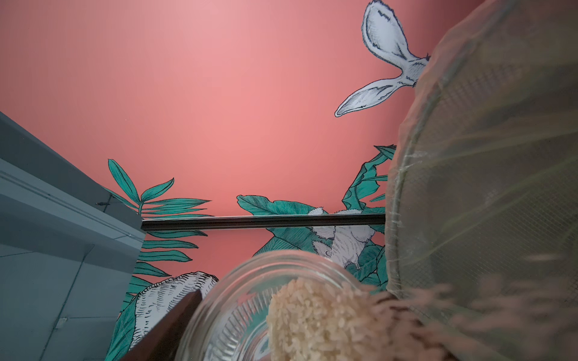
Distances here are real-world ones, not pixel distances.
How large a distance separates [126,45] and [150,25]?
2.19 inches

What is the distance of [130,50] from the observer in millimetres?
297

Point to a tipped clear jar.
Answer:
(231,306)

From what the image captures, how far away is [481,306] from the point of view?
0.517 ft

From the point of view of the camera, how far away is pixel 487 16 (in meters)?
0.091

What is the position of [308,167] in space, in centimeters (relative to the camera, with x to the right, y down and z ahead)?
(5.7, -4.4, 51.6)

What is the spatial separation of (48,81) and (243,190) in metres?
0.424

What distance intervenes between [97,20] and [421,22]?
420 mm

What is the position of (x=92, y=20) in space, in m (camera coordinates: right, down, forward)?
(-0.256, -0.205, 0.267)

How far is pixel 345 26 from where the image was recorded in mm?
260

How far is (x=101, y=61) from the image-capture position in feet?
1.029

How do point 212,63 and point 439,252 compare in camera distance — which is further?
point 212,63

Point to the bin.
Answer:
(484, 187)

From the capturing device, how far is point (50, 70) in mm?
327

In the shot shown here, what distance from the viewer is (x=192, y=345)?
7.9cm

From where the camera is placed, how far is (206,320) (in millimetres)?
85

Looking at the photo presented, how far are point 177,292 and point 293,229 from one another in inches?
17.24

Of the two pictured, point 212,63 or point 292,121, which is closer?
point 212,63
